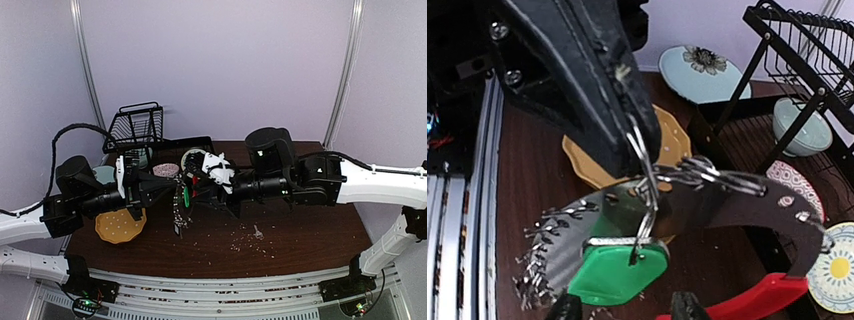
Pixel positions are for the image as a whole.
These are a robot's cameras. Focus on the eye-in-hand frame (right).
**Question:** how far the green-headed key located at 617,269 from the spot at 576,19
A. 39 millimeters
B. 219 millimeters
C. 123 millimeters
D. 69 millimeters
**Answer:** D

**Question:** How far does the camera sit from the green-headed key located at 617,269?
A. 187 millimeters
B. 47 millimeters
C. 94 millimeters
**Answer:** C

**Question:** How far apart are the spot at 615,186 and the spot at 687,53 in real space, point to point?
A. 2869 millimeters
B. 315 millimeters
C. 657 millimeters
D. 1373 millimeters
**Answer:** C

